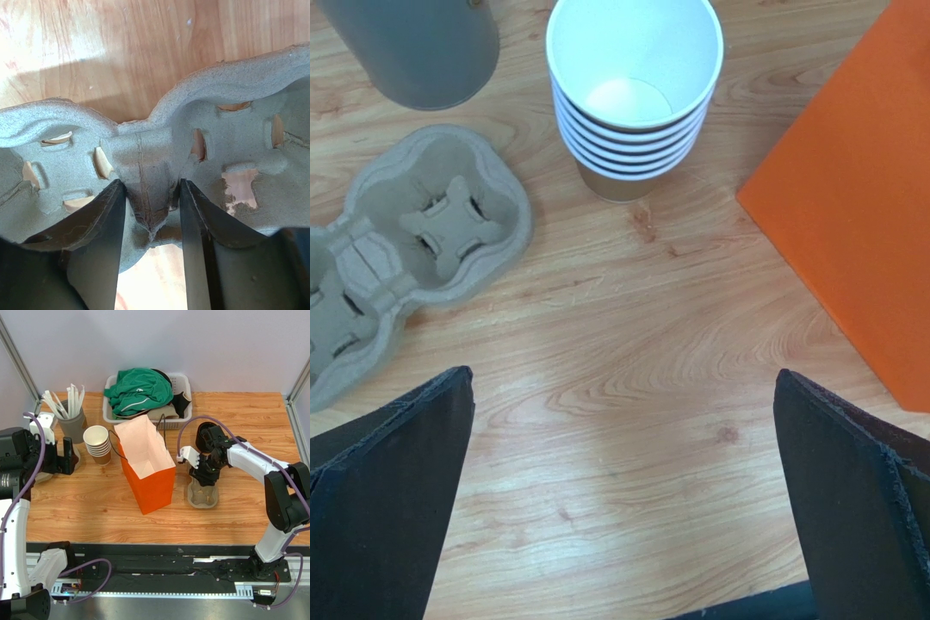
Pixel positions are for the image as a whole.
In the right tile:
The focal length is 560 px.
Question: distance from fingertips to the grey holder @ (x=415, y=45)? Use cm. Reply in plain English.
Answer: The gap between the jaw tips and the grey holder @ (x=415, y=45) is about 30.5cm.

